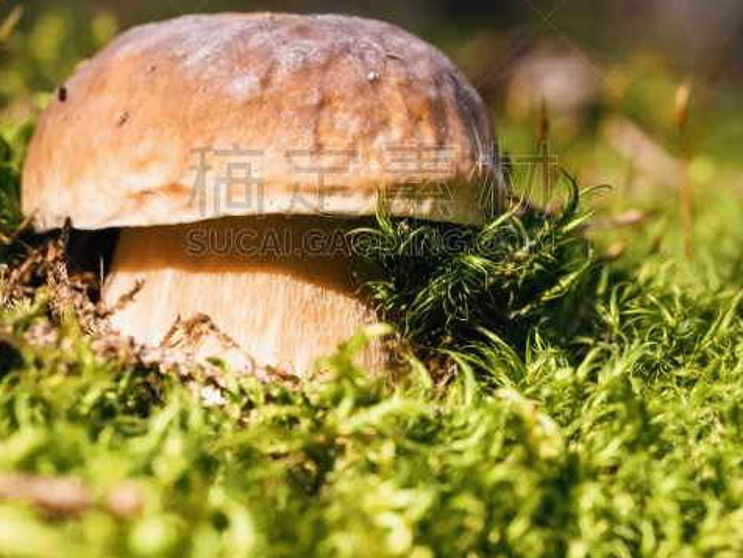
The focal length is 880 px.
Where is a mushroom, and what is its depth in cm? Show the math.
Position in the image: (258, 172)
Opposite edges: (24, 196), (497, 144)
Span in pixels = √((497 - 24)² + (196 - 144)²) = 476 px
Physical span ≈ 6.5 cm
Depth = focal length · physical span / span in pixels = 880 · 6.5 / 476 = 12.0 cm
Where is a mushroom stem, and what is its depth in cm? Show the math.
Position in the image: (248, 286)
Opposite edges: (111, 268), (373, 311)
Span in pixels = √((373 - 111)² + (311 - 268)²) = 266 px
Physical span ≈ 3.8 cm
Depth = focal length · physical span / span in pixels = 880 · 3.8 / 266 = 12.6 cm
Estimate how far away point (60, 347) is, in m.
0.105
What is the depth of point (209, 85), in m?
0.116
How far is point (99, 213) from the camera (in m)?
0.117
